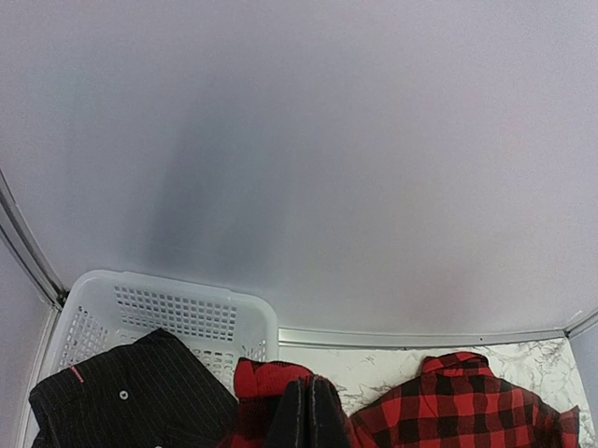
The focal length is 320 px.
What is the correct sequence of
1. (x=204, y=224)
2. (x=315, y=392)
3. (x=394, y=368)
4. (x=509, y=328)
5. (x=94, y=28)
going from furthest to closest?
(x=509, y=328) > (x=394, y=368) > (x=204, y=224) > (x=94, y=28) > (x=315, y=392)

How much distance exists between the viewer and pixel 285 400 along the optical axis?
0.253ft

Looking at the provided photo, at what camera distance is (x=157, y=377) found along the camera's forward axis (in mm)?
353

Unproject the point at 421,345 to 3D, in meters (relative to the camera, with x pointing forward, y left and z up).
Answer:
(0.513, -0.209, -0.207)

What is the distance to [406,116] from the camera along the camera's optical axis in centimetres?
21.6

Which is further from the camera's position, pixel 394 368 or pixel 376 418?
pixel 394 368

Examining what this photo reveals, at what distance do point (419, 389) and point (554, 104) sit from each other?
0.431 meters

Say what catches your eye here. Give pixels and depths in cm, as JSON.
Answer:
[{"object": "back wall", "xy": [299, 140], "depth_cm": 23.4}]

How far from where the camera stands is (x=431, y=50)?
176 millimetres

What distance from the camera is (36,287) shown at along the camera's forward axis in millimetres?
362

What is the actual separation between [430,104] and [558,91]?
0.400 ft

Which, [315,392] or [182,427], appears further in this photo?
[182,427]

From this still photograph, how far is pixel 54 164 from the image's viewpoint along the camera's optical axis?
0.235m

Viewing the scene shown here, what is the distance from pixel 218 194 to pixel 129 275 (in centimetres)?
18.4

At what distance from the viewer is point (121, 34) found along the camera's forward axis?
16.0 centimetres

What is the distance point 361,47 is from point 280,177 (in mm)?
125

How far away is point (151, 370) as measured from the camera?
356 millimetres

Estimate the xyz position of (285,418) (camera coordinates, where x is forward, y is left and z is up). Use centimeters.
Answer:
(6.9, 0.5, -4.7)
